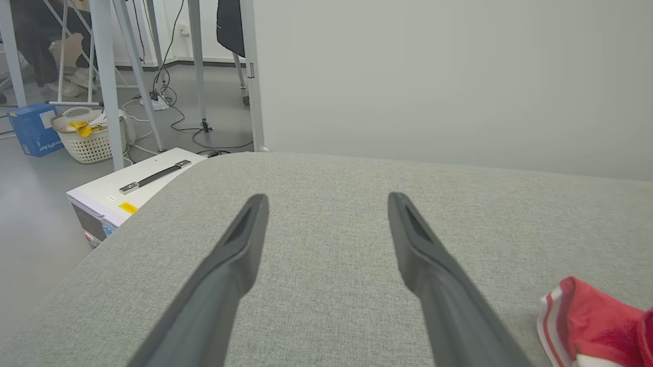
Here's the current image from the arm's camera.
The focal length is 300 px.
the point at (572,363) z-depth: 18.3 centimeters.
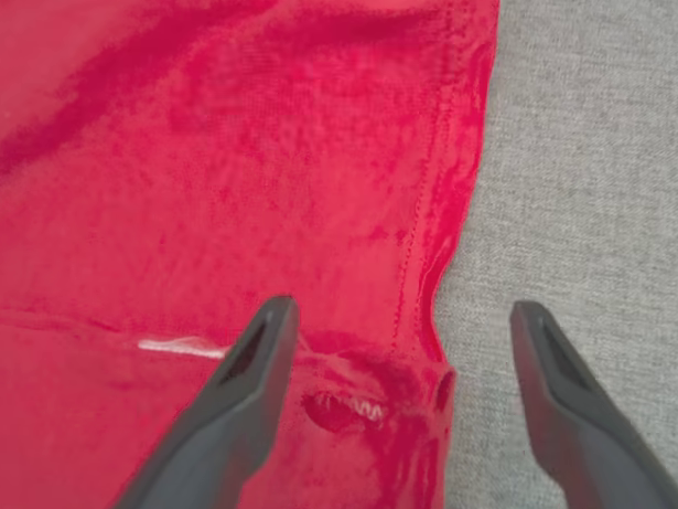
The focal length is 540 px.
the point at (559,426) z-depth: 7.9 centimeters.
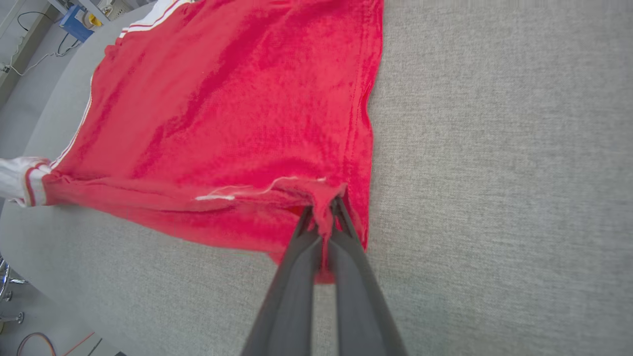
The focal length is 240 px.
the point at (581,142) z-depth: 11.5 centimeters.
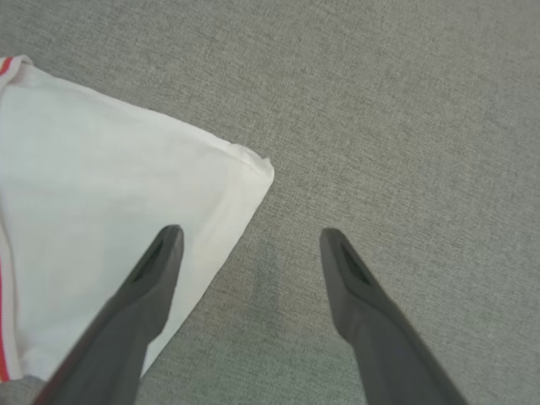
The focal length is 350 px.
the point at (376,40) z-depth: 18.6 centimeters.
